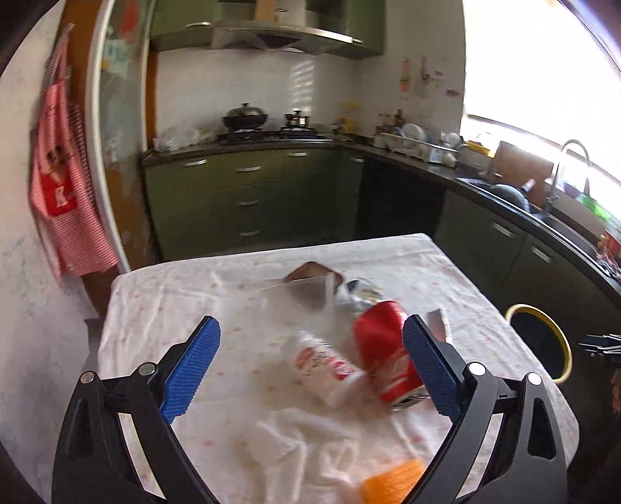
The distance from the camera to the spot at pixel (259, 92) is 60 inches.
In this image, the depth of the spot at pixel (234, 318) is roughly 12 inches.
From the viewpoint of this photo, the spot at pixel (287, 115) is 58 inches away.
